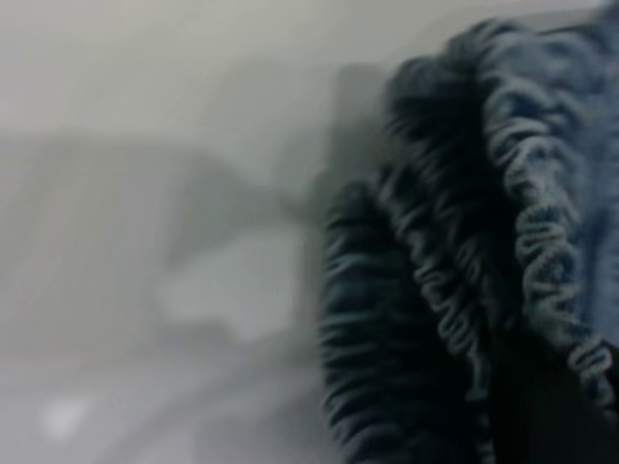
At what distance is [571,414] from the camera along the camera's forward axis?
0.308 feet

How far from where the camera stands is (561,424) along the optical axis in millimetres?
88

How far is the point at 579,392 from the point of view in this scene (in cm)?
9.9

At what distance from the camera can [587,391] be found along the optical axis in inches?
3.86

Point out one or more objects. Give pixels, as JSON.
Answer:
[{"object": "gathered waistband", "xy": [522, 222]}]

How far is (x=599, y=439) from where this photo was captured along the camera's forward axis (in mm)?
88

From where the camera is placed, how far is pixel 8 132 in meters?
0.143

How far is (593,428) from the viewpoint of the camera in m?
0.092
